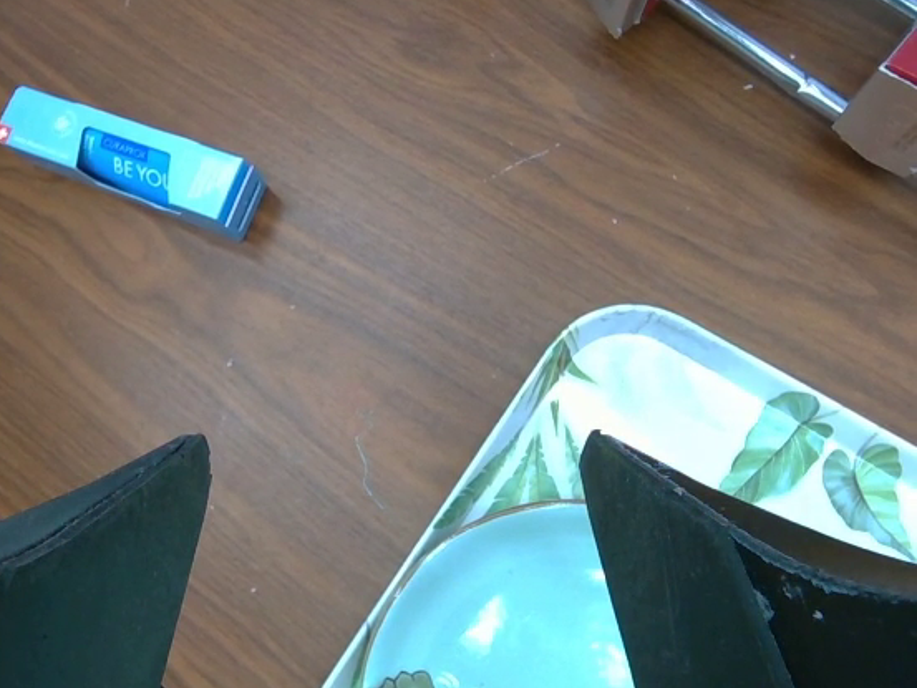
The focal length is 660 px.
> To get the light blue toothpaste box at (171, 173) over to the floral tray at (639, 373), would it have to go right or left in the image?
right
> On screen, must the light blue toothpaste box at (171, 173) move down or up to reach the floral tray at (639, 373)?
down
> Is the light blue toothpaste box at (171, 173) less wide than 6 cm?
Yep
